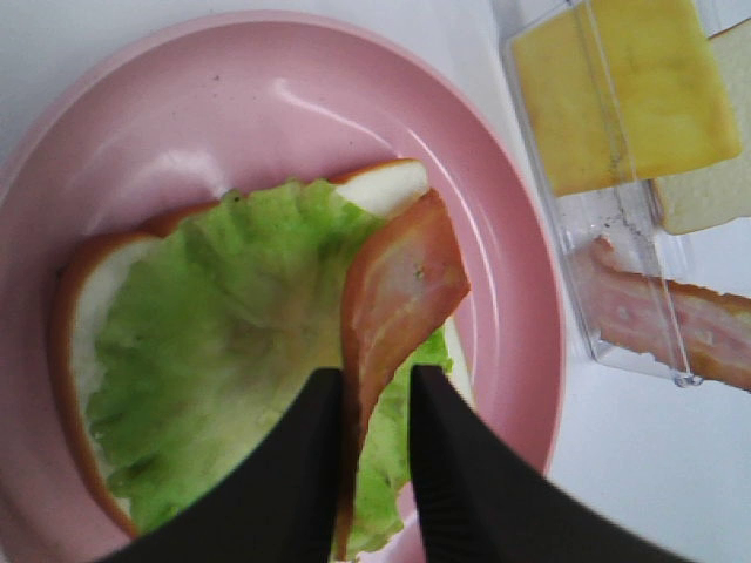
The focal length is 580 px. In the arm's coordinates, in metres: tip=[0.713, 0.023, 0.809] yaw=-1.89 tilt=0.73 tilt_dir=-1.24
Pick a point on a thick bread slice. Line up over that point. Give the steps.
Thick bread slice: pixel (702, 198)
Spot straight below the gripper: (267, 376)
Gap right in the image ~ 0.274 m
Gap up in the image ~ 0.078 m
Image right, in the arm's axes = (cos(yaw), sin(yaw)) = (cos(-1.89), sin(-1.89)) = (-0.314, -0.949)
Image up, in the arm's axes = (-sin(yaw), cos(yaw)) = (0.949, -0.314)
Move = gap right * image right + gap up * image up = 0.274 * (-0.314, -0.949) + 0.078 * (0.949, -0.314) = (-0.012, -0.285) m
New position = tip + move = (0.713, 0.023) + (-0.012, -0.285) = (0.701, -0.262) m
Distance to move = sqrt((-0.012)**2 + (-0.285)**2) = 0.285 m
Already lined up (within 0.02 m)? 0.285 >= 0.02, so no
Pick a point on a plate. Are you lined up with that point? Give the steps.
Plate: pixel (249, 100)
Spot straight below the gripper: (267, 376)
Gap right in the image ~ 0.005 m (measured parallel to the ground, though from here the point appears left of the landing spot)
Gap up in the image ~ 0.086 m
Image right, in the arm's axes = (cos(yaw), sin(yaw)) = (cos(-1.89), sin(-1.89)) = (-0.314, -0.949)
Image up, in the arm's axes = (-sin(yaw), cos(yaw)) = (0.949, -0.314)
Move = gap right * image right + gap up * image up = 0.005 * (-0.314, -0.949) + 0.086 * (0.949, -0.314) = (0.080, -0.032) m
New position = tip + move = (0.713, 0.023) + (0.080, -0.032) = (0.793, -0.009) m
Distance to move = sqrt(0.080**2 + (-0.032)**2) = 0.086 m
Lined up (within 0.02 m)? 0.086 >= 0.02, so no
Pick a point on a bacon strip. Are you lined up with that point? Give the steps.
Bacon strip: pixel (712, 319)
Spot straight below the gripper: (267, 376)
Gap right in the image ~ 0.189 m
Gap up in the image ~ 0.013 m
Image right, in the arm's axes = (cos(yaw), sin(yaw)) = (cos(-1.89), sin(-1.89)) = (-0.314, -0.949)
Image up, in the arm's axes = (-sin(yaw), cos(yaw)) = (0.949, -0.314)
Move = gap right * image right + gap up * image up = 0.189 * (-0.314, -0.949) + 0.013 * (0.949, -0.314) = (-0.047, -0.183) m
New position = tip + move = (0.713, 0.023) + (-0.047, -0.183) = (0.666, -0.160) m
Distance to move = sqrt((-0.047)**2 + (-0.183)**2) = 0.189 m
Lined up (within 0.02 m)? 0.189 >= 0.02, so no
